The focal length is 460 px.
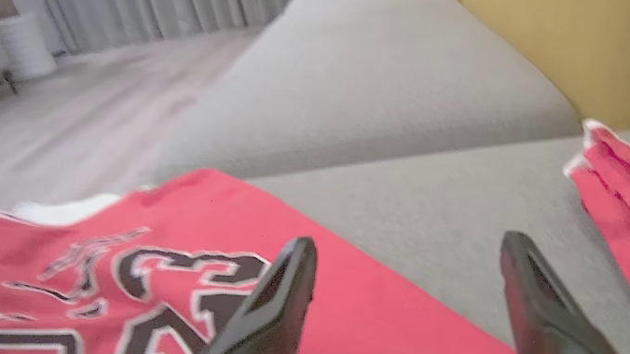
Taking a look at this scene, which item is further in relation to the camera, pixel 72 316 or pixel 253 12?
pixel 253 12

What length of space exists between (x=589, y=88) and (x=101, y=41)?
3864mm

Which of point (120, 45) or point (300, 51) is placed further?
point (120, 45)

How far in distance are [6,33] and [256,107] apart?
9.645ft

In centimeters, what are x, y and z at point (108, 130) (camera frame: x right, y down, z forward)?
(-77.4, -16.9, 195.0)

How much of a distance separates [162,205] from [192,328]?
6.01 inches

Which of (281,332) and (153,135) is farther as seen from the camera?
(153,135)

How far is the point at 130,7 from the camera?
12.064 ft

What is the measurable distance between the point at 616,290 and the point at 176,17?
3.846m

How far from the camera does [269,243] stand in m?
0.277

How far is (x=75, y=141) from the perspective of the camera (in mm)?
1920

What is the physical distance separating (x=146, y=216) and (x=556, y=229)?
0.283m

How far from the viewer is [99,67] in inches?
124.00

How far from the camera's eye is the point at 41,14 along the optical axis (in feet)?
11.963

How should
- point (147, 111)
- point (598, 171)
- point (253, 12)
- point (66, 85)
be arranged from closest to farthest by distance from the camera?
point (598, 171)
point (147, 111)
point (66, 85)
point (253, 12)

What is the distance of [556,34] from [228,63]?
217.6 centimetres

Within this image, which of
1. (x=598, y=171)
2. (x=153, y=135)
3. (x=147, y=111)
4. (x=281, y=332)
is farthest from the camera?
(x=147, y=111)

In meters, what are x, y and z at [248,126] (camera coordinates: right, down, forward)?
(-0.081, -0.062, 0.612)

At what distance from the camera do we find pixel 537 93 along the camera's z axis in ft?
1.842

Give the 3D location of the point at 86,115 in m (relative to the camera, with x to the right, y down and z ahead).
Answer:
(-0.965, -0.254, 2.207)

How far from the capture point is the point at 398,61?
2.266ft

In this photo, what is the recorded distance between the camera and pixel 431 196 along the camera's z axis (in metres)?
0.312

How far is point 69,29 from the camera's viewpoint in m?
3.785
